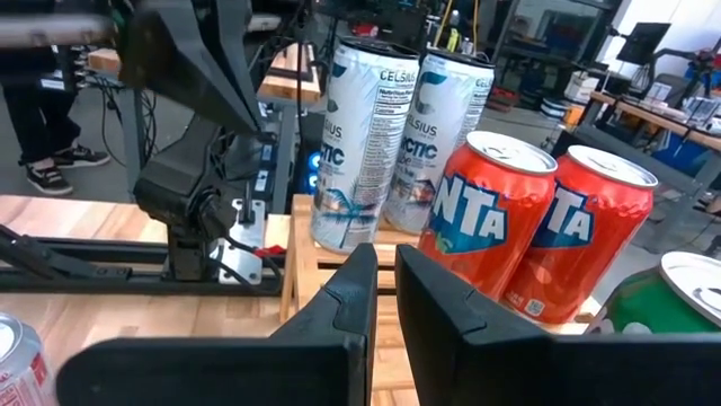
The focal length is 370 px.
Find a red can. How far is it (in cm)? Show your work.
Location: (493, 193)
Edge pixels: (440, 183), (533, 233)
Span in the image = √((533 - 440)² + (233 - 183)²) = 106 px
Actual span ≈ 6.1 cm
Depth = focal length × actual span / span in the image = 370 × 6.1 / 106 = 21.3 cm
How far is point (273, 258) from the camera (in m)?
0.487
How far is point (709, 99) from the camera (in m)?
2.466
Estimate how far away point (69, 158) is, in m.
1.986
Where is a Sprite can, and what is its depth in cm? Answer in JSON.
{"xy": [665, 300], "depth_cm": 12.1}
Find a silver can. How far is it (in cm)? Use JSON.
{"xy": [456, 77], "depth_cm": 26.8}
